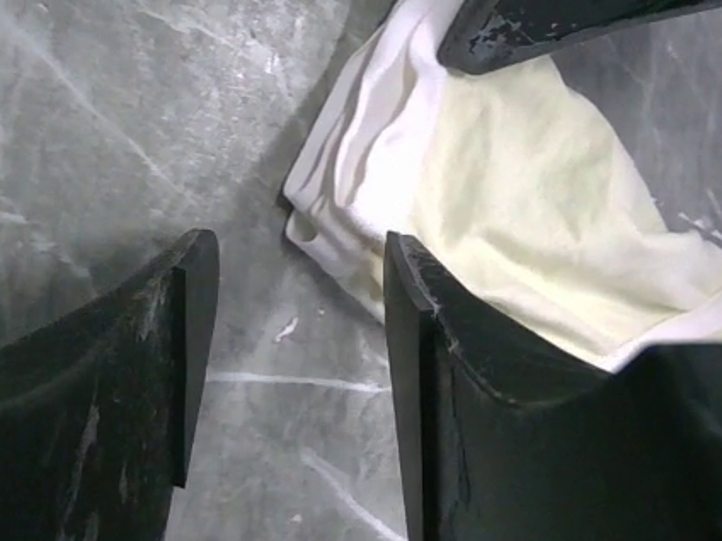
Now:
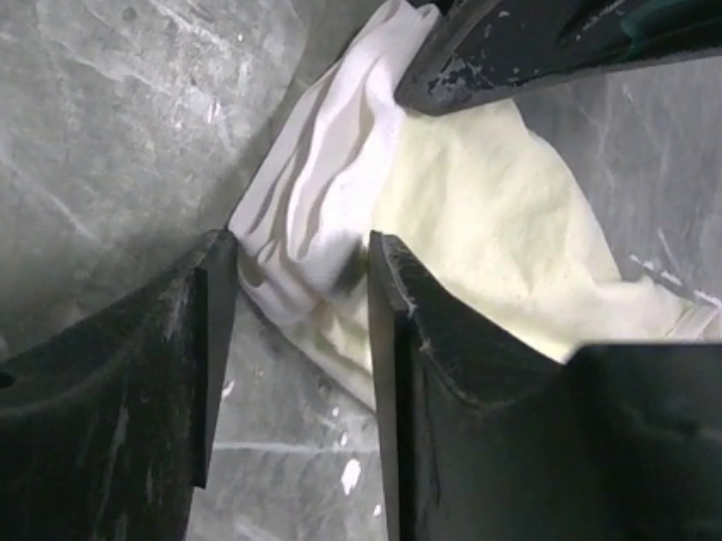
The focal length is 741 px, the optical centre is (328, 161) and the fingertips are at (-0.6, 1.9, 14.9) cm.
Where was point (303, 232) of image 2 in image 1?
[350, 185]
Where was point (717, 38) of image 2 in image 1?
out of view
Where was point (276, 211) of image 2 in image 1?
[325, 168]
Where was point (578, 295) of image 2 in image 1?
[624, 244]
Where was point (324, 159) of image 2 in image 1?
[369, 117]
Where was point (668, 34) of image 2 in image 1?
out of view
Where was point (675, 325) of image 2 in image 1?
out of view
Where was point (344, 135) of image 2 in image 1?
[389, 94]
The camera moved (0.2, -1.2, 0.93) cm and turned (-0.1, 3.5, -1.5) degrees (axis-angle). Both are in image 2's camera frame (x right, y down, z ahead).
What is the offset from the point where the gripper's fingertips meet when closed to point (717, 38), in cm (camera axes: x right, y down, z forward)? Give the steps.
Match in image 1: out of view, so can't triangulate
Depth ≈ 15.2 cm
Right of the camera = (x − centre x) × depth ÷ focal length = (717 − 328) × 15.2 ÷ 741 = 8.0 cm
Down from the camera = (y − centre y) × depth ÷ focal length = (38 − 161) × 15.2 ÷ 741 = -2.5 cm
From the fingertips = (right, down, depth) − fingertips = (8.0, -2.5, 15.2) − (-0.6, 1.9, 14.9) = (8.6, -4.4, 0.3) cm
Is that point where the fingertips would close? no
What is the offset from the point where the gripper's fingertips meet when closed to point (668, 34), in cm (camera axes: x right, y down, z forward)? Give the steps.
Match in image 1: out of view, so can't triangulate
Depth ≈ 15.6 cm
Right of the camera = (x − centre x) × depth ÷ focal length = (668 − 328) × 15.6 ÷ 741 = 7.2 cm
Down from the camera = (y − centre y) × depth ÷ focal length = (34 − 161) × 15.6 ÷ 741 = -2.7 cm
From the fingertips = (right, down, depth) − fingertips = (7.2, -2.7, 15.6) − (-0.6, 1.9, 14.9) = (7.8, -4.6, 0.7) cm
Is that point where the fingertips would close? no
